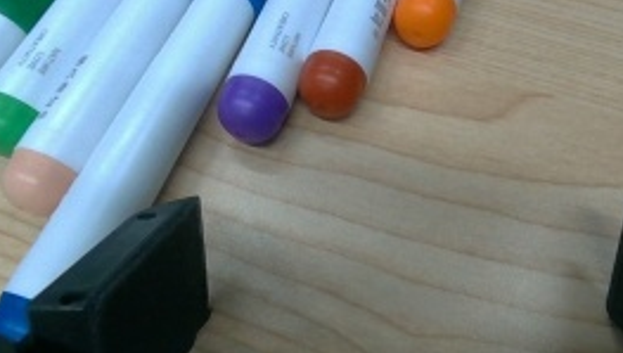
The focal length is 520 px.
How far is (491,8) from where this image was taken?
5.46 inches

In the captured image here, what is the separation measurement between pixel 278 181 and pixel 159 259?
45 mm

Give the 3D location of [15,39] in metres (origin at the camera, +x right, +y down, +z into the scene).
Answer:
(-0.069, -0.032, 0.129)

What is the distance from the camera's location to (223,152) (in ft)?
0.398

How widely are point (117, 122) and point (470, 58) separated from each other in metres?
0.085

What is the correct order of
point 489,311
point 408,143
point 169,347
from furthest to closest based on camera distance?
point 408,143
point 489,311
point 169,347

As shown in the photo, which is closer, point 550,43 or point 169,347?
point 169,347

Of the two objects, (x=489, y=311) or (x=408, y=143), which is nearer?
(x=489, y=311)

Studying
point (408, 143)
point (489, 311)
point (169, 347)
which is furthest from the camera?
point (408, 143)

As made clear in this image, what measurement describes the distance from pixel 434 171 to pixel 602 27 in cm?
6.6

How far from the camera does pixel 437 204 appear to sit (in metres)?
0.110

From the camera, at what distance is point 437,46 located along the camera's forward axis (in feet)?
0.436

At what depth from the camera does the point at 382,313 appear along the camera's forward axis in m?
0.098

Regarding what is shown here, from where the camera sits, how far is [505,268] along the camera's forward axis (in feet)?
0.330

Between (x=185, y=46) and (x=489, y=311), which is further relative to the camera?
(x=185, y=46)

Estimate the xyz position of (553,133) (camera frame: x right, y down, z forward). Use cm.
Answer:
(5.7, -1.0, 11.6)

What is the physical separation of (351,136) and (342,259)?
0.031 m

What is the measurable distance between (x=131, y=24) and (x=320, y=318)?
0.261 feet

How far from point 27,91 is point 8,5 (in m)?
0.028

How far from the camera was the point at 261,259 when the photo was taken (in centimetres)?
10.7

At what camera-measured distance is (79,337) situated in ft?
0.196

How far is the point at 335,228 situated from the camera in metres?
0.109

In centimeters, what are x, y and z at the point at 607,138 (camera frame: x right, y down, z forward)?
(6.9, -0.9, 11.5)
